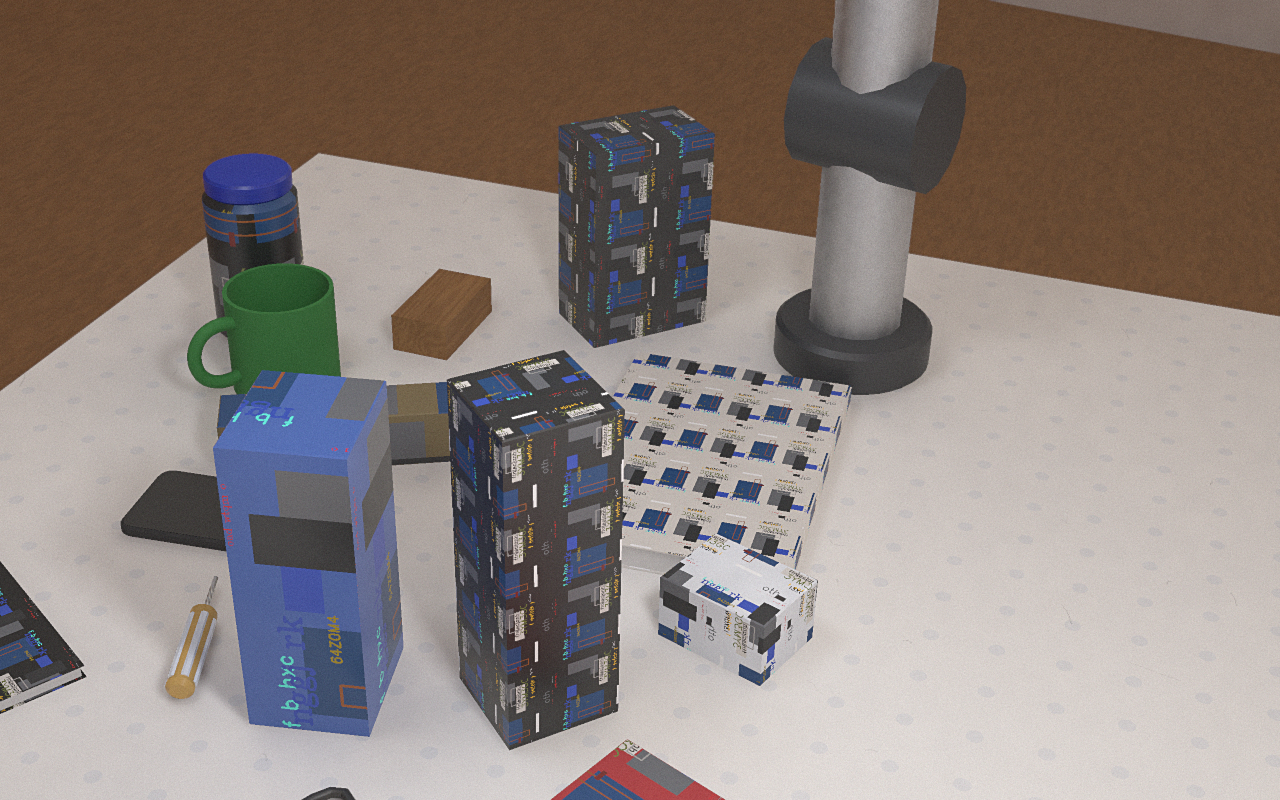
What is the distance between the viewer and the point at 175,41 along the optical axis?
12.258 ft

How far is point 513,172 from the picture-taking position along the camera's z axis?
315.9 centimetres

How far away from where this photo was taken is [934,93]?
1.124 meters

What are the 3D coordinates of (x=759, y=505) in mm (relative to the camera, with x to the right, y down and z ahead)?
(78, 69, 1076)

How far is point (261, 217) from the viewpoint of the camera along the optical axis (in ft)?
3.978

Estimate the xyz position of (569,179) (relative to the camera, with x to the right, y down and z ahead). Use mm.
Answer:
(-53, -166, 1249)

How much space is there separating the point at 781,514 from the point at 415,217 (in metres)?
0.555

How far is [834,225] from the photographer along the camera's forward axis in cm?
119.5

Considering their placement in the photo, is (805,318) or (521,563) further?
(805,318)

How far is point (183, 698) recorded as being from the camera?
92.8 centimetres

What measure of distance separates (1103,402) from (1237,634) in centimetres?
26.9

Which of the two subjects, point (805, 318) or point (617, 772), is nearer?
point (617, 772)

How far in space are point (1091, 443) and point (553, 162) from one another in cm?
213.8

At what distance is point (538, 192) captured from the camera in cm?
152.8

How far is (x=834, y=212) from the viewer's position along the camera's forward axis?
46.86 inches

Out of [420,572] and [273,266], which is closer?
[420,572]

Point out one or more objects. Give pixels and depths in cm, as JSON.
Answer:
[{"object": "block", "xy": [441, 314], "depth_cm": 126.1}]

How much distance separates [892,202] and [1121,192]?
2.119 meters
